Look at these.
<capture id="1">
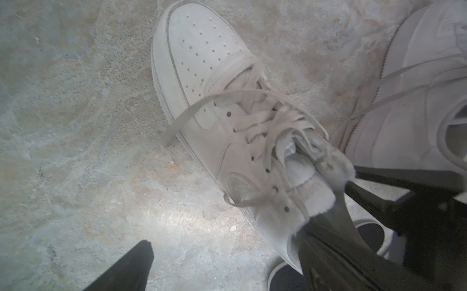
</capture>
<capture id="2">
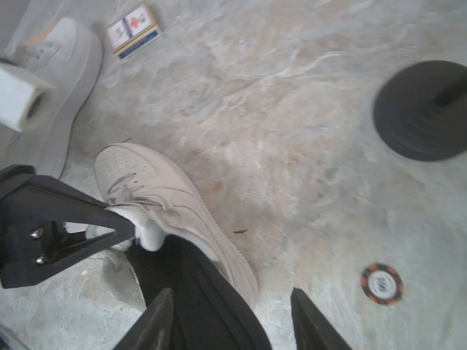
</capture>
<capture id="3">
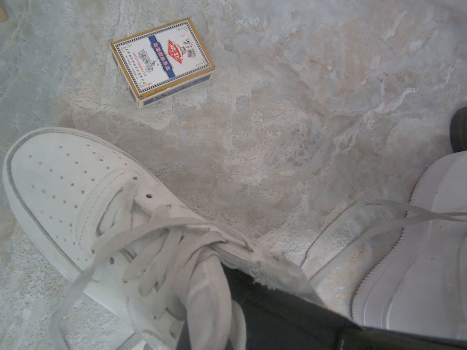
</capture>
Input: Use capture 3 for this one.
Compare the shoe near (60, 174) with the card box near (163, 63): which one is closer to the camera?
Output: shoe
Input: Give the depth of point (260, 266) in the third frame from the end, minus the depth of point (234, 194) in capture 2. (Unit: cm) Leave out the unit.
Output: -4.9
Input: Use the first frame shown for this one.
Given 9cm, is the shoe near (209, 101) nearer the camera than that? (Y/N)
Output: N
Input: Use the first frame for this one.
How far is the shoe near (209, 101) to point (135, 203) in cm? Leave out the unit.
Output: 13.0
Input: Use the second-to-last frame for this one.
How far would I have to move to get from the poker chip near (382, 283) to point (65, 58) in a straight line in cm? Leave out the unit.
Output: 53.5
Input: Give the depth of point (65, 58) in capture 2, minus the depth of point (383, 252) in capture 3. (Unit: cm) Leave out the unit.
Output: 4.8
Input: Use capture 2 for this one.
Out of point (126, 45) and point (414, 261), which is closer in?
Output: point (414, 261)
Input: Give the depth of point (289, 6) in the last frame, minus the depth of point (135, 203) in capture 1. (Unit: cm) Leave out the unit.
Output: 12.3
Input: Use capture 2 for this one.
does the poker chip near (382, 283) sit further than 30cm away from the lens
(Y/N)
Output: N
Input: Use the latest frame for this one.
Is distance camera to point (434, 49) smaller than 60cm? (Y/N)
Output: Y
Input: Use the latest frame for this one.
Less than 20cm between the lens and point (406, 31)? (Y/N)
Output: N
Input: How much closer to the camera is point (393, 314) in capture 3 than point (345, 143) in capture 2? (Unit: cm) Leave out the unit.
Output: 4.0
